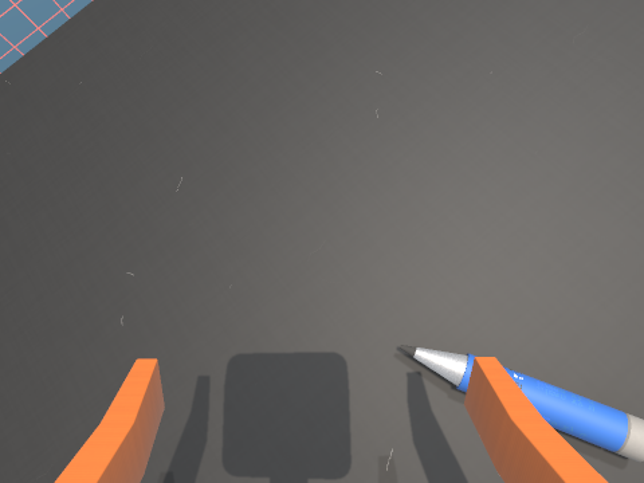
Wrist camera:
Estimate the distance from the camera to the marker seen at <557, 407>. Give it in millimeters. Tell me briefly.
Somewhere near 191 mm.
Quick check: how far is the point at <344, 451> from the point at <247, 468>? Give it in millimeters. Answer in a sentence.
It comes to 48 mm.
Where along the depth axis is the point at <255, 317>, counting from the camera? Give it in millimeters. Answer in a sentence.
It's about 235 mm away.
How much distance separates the camera from the point at <114, 28>? Give it in millimeters. Answer in a sentence.
Its depth is about 308 mm.
